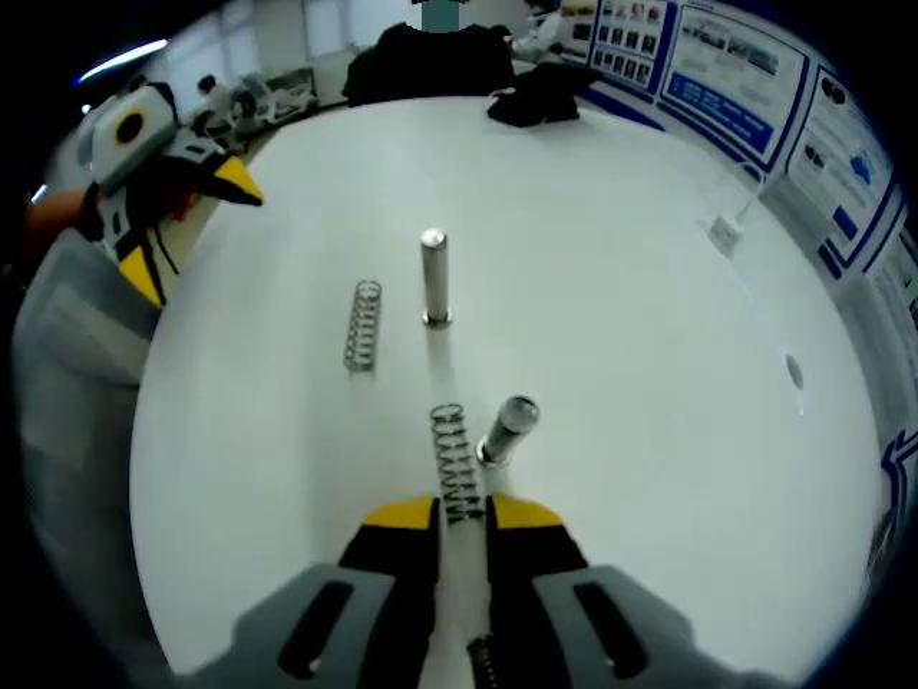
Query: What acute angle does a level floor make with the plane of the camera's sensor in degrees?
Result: 31
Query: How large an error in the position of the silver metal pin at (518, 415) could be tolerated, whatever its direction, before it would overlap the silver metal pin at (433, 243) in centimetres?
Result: 6.4
